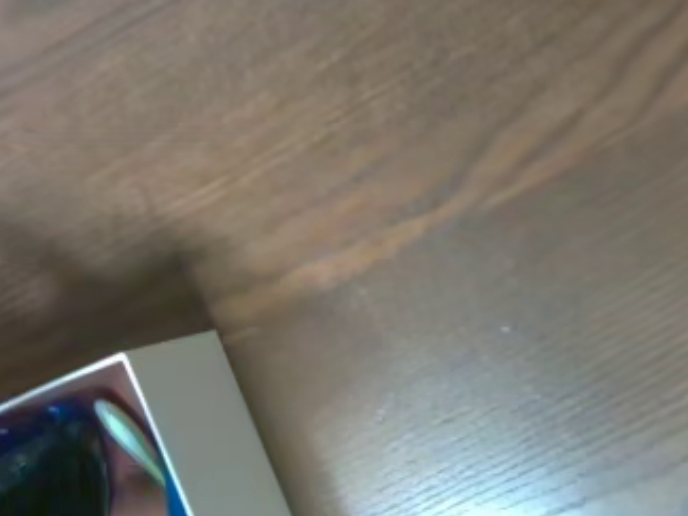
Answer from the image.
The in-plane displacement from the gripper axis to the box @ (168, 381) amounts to 5 inches to the left and 5 inches down.
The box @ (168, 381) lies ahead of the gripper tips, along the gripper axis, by 8 inches.
